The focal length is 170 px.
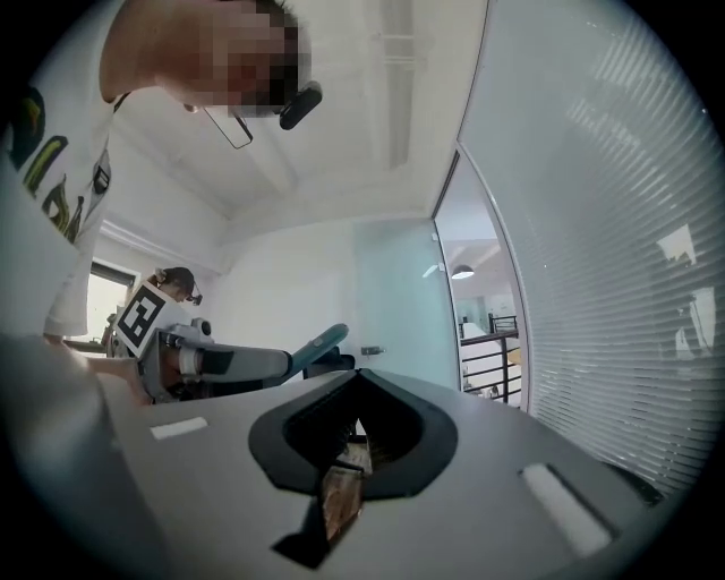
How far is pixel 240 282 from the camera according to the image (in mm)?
1913

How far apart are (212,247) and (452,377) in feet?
11.231

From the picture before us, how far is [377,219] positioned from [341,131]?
124.1 centimetres

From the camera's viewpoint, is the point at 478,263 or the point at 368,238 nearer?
the point at 368,238

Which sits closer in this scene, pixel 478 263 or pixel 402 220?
pixel 402 220

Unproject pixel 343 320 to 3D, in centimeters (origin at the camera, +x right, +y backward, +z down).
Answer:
(-18.7, -164.1, 31.8)

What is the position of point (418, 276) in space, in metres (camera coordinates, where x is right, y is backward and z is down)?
(0.546, -1.632, -0.103)

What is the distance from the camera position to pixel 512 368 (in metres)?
1.547

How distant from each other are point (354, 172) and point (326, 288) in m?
1.667

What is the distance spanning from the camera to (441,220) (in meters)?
1.806

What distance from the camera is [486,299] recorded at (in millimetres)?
2670

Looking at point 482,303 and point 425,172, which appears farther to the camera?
point 482,303

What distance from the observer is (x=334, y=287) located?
172.2 centimetres

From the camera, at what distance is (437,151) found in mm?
1165

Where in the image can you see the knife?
(318, 341)

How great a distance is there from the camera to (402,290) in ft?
5.331

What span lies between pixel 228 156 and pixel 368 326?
2712 millimetres

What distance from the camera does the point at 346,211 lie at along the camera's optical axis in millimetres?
1966
